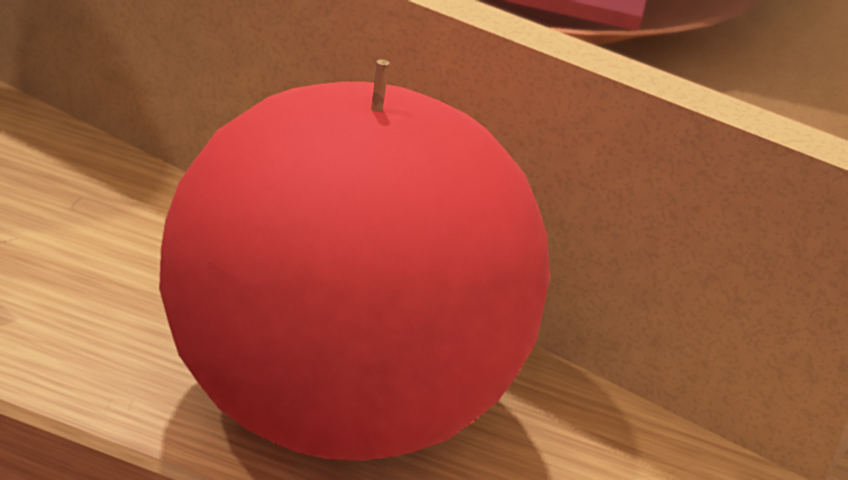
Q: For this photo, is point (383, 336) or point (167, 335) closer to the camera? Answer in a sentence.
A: Point (383, 336) is closest.
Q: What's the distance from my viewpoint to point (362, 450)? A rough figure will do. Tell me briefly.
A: 0.27 metres.
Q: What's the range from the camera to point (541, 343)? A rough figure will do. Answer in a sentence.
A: The depth is 0.34 metres.
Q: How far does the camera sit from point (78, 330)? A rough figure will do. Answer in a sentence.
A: That's 0.32 metres.
